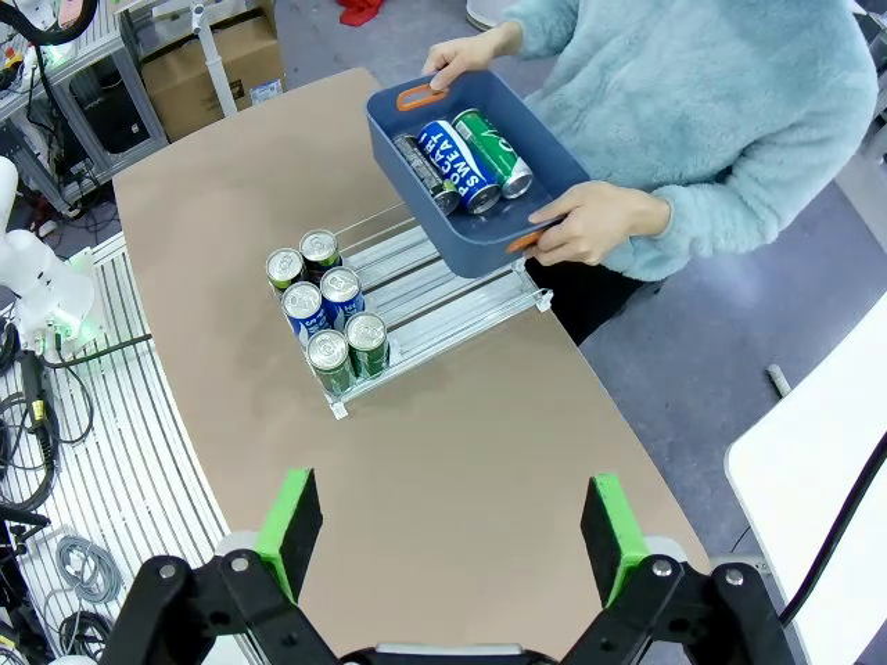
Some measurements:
<question>How wide must the gripper open to fit around the blue-white can at x=441, y=142? Use millimeters. Tell me briefly.</question>
<answer>I'd estimate 44 mm.</answer>
<question>Would you say the blue-white can at x=441, y=142 or the rack at x=433, y=311 is farther from the camera? Tell me briefly.</question>
<answer>It's the rack.</answer>
